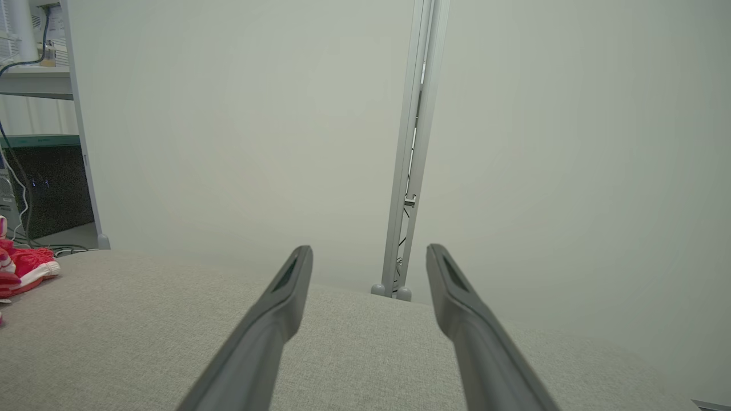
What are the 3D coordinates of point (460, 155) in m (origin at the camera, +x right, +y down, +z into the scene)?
(0.215, -0.168, 0.644)

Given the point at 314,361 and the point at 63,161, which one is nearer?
the point at 314,361

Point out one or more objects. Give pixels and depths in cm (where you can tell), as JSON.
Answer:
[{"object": "dark box", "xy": [55, 189], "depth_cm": 120.4}, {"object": "garment", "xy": [23, 266]}]

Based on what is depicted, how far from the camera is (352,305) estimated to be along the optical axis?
0.437 m

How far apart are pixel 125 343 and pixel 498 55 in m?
0.776

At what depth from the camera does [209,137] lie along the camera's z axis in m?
0.735

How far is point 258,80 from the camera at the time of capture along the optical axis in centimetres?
67.5

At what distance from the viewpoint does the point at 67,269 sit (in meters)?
0.456

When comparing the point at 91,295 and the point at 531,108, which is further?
the point at 531,108

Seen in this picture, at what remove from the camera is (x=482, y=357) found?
6.5 cm

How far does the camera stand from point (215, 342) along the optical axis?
0.317 meters

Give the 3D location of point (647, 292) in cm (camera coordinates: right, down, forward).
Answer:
(63.4, 14.4, 61.5)

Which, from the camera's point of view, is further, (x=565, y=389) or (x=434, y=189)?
(x=434, y=189)

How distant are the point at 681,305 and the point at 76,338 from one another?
107.5 cm

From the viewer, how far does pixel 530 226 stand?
2.112 feet

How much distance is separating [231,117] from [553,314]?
942 millimetres

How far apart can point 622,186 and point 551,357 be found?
447 mm

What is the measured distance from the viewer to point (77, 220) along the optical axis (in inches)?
53.66
